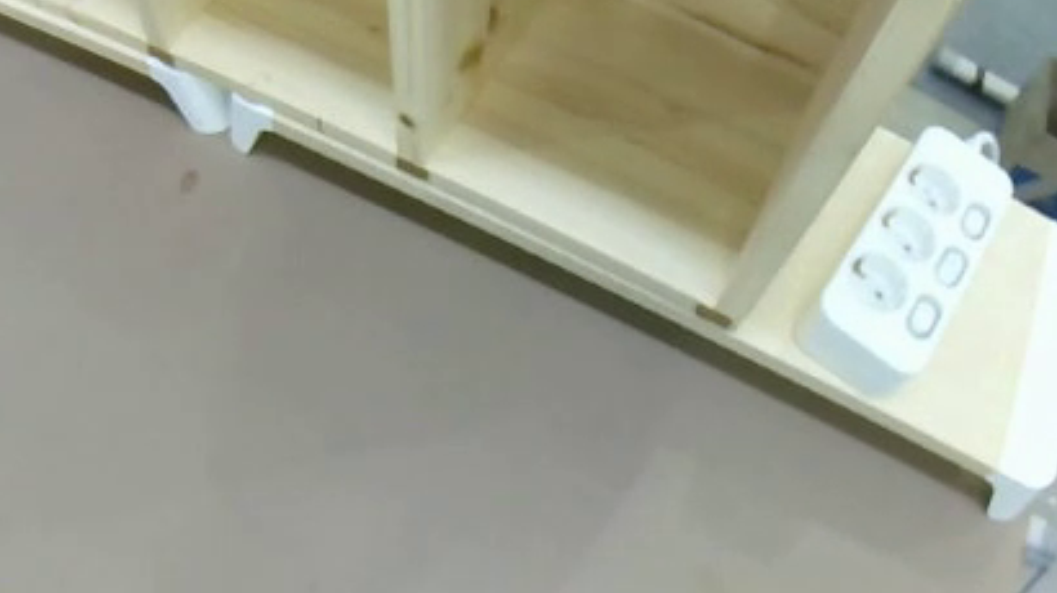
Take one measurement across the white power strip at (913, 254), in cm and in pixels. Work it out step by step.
Physical span: about 7.0 cm
Edges: (866, 224), (966, 289)
Apparent span = sqrt((966 - 866)^2 + (289 - 224)^2) = 119 px
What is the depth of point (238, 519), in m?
0.497
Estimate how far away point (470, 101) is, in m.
0.532
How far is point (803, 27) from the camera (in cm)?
53.6
